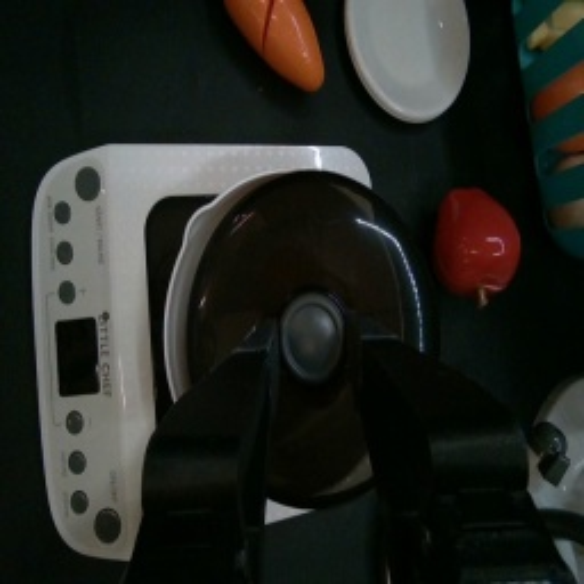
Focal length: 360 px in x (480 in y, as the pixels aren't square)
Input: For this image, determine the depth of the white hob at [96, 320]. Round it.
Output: ~17 cm
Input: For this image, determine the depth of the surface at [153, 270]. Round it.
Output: ~18 cm
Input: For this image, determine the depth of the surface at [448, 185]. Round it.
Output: ~24 cm
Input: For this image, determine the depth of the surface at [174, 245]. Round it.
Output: ~18 cm
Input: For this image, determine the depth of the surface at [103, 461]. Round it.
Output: ~16 cm
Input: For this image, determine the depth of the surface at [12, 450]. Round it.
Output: ~16 cm
